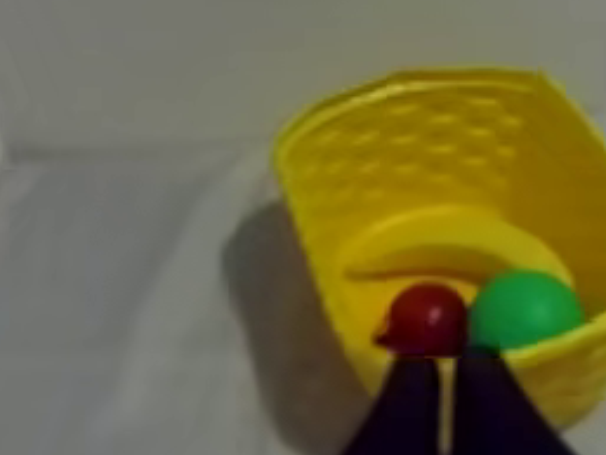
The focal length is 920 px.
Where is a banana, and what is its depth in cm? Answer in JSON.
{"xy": [446, 236], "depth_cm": 61.4}
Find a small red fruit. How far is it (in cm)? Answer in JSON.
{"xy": [425, 319], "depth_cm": 52.3}
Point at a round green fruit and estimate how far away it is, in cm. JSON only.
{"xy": [527, 310], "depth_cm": 47.9}
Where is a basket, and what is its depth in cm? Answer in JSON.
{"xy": [435, 154], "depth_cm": 62.9}
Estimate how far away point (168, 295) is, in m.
0.61
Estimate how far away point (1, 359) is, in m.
0.57
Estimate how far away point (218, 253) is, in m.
0.64
